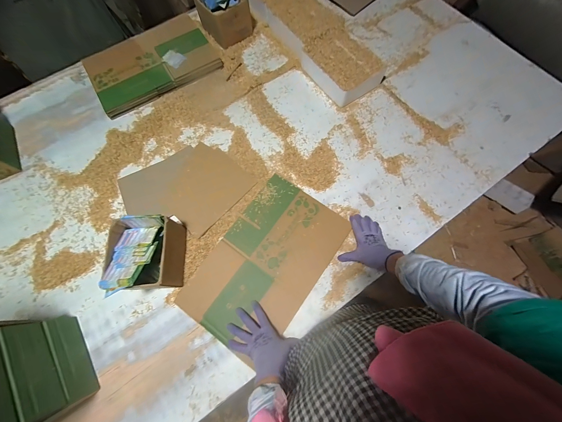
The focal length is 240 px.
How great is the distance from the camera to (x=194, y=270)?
640 mm

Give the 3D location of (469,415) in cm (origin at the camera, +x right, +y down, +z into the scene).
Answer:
(12.8, 13.9, 16.1)

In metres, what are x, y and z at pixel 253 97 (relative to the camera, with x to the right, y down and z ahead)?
(-0.099, -0.402, 0.835)

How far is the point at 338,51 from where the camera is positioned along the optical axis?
0.81m

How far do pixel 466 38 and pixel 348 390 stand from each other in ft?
4.29

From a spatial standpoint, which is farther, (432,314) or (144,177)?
(144,177)

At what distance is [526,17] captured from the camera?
1.21 meters

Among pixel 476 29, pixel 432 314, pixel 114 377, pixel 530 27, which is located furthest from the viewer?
pixel 530 27

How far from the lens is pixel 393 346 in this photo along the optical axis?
222 millimetres

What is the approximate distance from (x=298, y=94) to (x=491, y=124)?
2.181 ft

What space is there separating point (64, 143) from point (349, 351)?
1.02m

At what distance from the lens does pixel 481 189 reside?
71.5 cm

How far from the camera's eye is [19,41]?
0.78 metres

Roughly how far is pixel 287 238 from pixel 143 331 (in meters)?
0.45

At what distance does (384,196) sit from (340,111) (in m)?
0.34

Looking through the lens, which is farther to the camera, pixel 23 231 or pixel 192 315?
pixel 23 231

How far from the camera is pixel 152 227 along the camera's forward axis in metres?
0.59

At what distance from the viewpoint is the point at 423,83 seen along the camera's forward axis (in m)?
0.85

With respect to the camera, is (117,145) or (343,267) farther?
(117,145)

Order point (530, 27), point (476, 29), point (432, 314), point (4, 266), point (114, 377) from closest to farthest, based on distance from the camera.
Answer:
point (432, 314) → point (114, 377) → point (4, 266) → point (476, 29) → point (530, 27)

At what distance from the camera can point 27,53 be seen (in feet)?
2.69

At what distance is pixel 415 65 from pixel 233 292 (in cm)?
102.7

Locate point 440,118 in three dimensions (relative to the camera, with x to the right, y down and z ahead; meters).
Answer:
(0.554, -0.323, 0.821)
